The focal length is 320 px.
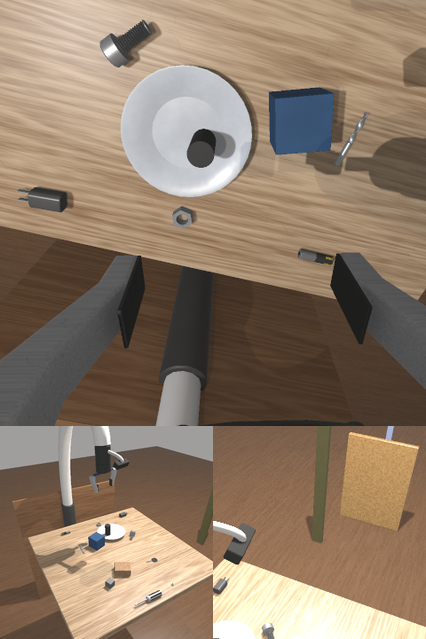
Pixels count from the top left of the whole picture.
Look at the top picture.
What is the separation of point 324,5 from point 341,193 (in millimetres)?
223

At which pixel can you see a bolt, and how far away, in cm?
(124,43), 34.6 cm

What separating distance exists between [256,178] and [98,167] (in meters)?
0.211

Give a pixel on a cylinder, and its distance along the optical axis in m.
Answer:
(201,148), 0.350 m

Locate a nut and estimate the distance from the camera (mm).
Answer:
(180, 222), 457 mm

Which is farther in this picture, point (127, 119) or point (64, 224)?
point (64, 224)

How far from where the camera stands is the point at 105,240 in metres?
0.485

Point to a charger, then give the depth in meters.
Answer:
[45, 199], 0.433 meters

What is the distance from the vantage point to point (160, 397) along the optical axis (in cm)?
57.5

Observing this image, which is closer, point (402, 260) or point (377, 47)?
point (377, 47)

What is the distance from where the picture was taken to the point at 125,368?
0.607 meters

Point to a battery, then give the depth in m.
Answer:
[315, 256], 0.468 m

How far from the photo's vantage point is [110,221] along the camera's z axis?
0.470m

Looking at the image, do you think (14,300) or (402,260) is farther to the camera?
(14,300)

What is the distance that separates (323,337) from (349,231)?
44.6 cm

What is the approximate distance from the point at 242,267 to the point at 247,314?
35.6cm

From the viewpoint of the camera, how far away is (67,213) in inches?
18.38

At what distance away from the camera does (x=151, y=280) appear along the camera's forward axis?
32.80 inches

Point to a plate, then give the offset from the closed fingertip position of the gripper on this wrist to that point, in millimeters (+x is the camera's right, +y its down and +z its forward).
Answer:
(173, 124), offset (-60, -135, 252)

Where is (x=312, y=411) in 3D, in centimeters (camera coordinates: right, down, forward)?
(19.2, 38.1, 61.8)

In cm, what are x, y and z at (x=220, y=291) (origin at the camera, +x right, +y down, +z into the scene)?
(2.1, 20.8, 85.9)

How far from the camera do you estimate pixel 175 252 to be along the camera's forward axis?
490 millimetres

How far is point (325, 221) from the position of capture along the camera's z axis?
0.456 meters
